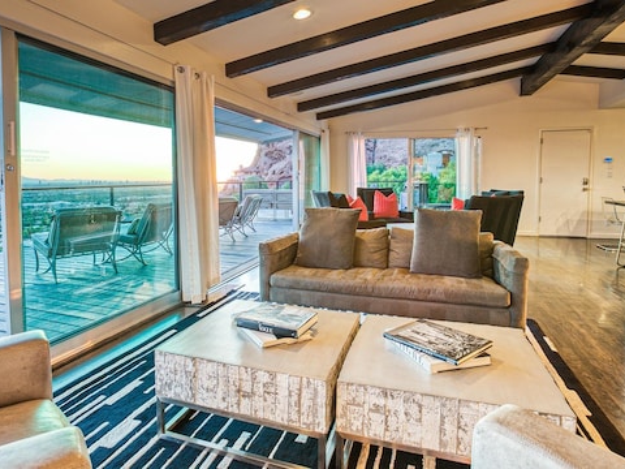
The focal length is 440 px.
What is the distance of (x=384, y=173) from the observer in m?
8.98

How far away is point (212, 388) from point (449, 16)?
3.68 m

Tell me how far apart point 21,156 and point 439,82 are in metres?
6.68

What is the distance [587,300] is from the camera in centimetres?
407

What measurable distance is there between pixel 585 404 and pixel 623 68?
688 centimetres

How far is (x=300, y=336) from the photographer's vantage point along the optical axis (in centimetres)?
187

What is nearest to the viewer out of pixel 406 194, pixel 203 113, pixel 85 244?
pixel 85 244

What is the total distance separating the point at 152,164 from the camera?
11.5ft

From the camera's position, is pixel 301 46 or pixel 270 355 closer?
pixel 270 355

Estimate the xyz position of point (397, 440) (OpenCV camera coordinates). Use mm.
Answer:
(290, 707, 1516)

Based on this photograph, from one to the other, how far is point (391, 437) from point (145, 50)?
3.04 metres

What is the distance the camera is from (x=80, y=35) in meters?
2.60

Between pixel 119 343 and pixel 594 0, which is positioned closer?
pixel 119 343

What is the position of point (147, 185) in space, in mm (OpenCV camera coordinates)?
(-1328, -393, 3456)

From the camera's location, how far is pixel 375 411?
1527 mm

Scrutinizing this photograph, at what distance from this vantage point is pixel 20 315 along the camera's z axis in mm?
2377

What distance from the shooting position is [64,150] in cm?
267

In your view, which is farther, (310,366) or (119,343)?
(119,343)

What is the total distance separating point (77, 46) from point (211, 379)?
87.6 inches

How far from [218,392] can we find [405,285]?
162 cm

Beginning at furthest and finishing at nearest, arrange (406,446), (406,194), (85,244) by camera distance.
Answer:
(406,194)
(85,244)
(406,446)

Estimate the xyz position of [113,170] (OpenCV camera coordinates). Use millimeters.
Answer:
(-1439, -466, 3094)

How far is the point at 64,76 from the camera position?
2644mm
